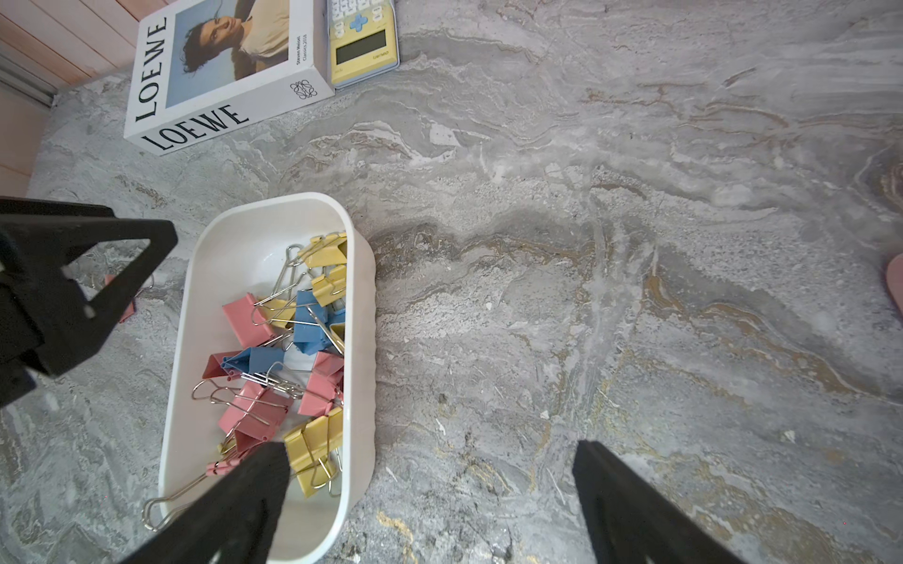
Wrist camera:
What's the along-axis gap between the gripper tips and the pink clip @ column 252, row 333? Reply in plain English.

Roughly 6.7 inches ahead of the tips.

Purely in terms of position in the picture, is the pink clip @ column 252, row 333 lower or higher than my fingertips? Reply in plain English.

In the picture, the pink clip @ column 252, row 333 appears higher than the fingertips.

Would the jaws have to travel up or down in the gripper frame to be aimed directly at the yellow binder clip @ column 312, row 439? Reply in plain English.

Go down.

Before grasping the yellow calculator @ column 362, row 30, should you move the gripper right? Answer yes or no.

No.

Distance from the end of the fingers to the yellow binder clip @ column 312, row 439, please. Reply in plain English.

Approximately 8.1 inches.

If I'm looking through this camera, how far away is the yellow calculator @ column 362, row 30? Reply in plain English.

Around 13.8 inches.

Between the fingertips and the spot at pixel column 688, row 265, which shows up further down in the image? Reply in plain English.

In the image, the fingertips appear further down.

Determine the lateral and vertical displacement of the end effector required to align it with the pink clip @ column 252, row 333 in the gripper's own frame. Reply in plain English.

Move 6.5 inches to the left and 3.2 inches down.

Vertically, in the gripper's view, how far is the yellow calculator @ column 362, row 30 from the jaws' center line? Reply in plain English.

Go 6.3 inches up.

